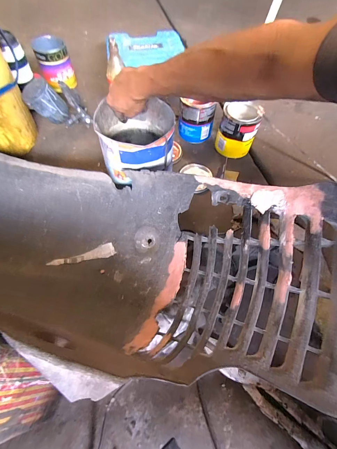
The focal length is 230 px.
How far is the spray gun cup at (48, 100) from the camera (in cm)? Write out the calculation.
Endpoints: (27, 84), (65, 123)
Actual size ~ 15.2 cm
Size in the image = sqrt((65 - 27)**2 + (123 - 84)**2) = 54 px
Distance from the camera = focal length * actual size / size in the image = 230 * 15.2 / 54 = 64.7 cm
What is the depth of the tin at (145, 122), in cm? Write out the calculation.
Endpoints: (100, 101), (171, 167)
Actual size ~ 20.8 cm
Size in the image = sqrt((171 - 100)**2 + (167 - 101)**2) = 97 px
Distance from the camera = focal length * actual size / size in the image = 230 * 20.8 / 97 = 49.3 cm
